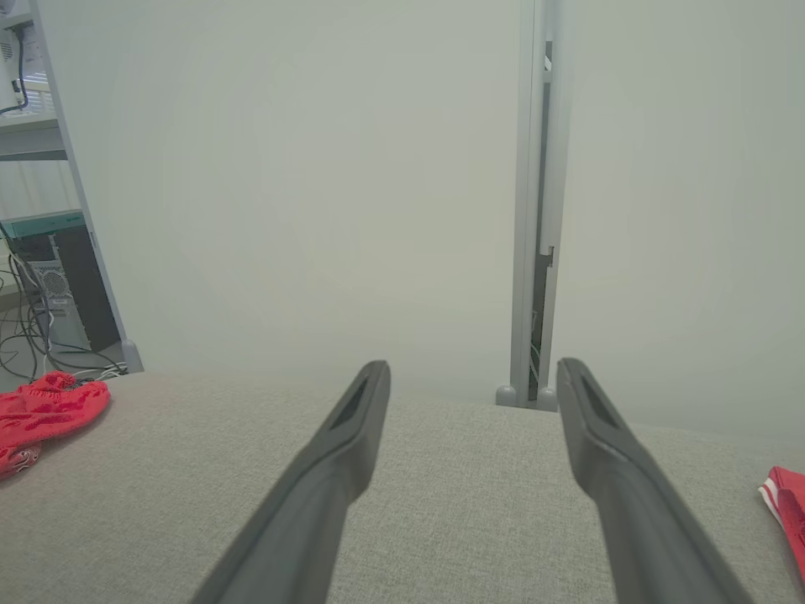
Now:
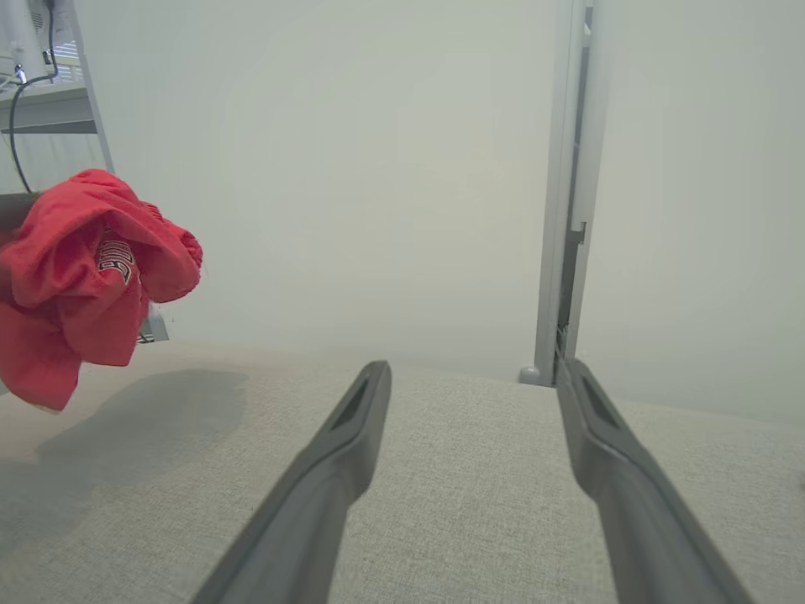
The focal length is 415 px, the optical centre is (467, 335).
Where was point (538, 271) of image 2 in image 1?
[510, 293]
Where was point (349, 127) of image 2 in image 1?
[322, 157]
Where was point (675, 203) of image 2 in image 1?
[636, 227]
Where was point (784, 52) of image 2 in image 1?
[730, 87]
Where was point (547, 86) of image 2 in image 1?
[512, 119]
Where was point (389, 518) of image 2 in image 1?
[363, 546]
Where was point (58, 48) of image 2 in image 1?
[28, 77]
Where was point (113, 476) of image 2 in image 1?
[89, 515]
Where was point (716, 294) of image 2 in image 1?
[678, 311]
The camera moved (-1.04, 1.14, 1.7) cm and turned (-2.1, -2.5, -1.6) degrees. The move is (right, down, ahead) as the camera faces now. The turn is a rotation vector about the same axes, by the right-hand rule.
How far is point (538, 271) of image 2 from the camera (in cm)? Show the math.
Match in image 1: (510, 293)
Lens distortion: small
Without the rotation = (510, 293) rotated by (2.1, 2.5, 1.6) degrees = (530, 279)
Parallax in x = 530 - 538 = -8 px, too small to triangulate
Depth by eye: about 69.4 cm
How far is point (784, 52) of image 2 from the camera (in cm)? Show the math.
Match in image 1: (730, 87)
Lens distortion: too large to triangulate
Depth by eye: about 49.4 cm
